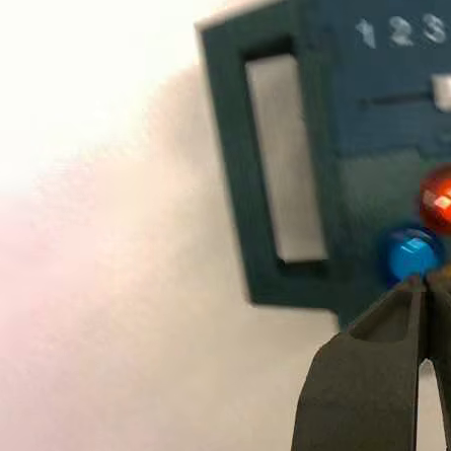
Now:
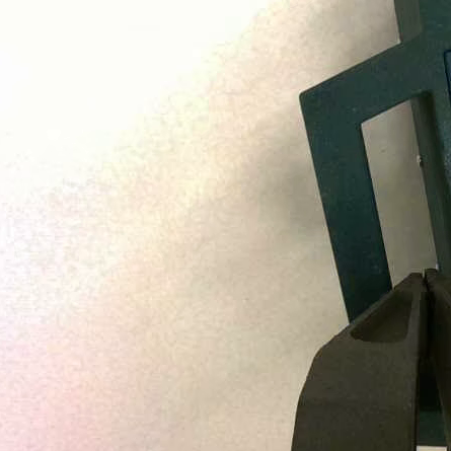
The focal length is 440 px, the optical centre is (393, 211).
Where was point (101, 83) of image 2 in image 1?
[13, 36]
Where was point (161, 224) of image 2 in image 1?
[64, 166]
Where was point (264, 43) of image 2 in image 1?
[170, 17]
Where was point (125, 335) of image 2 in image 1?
[16, 273]
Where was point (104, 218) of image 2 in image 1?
[6, 158]
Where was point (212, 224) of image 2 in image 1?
[114, 168]
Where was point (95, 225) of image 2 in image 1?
out of view
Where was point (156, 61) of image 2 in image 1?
[70, 22]
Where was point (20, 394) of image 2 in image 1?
out of view
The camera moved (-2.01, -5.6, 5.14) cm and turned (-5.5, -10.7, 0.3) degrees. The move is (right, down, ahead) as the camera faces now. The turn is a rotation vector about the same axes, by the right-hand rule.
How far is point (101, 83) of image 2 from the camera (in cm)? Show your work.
In image 1: (13, 36)
Lens distortion: too large to triangulate
Estimated depth: about 20.7 cm
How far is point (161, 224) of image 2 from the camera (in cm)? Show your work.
In image 1: (64, 166)
Lens distortion: too large to triangulate
Estimated depth: about 22.1 cm
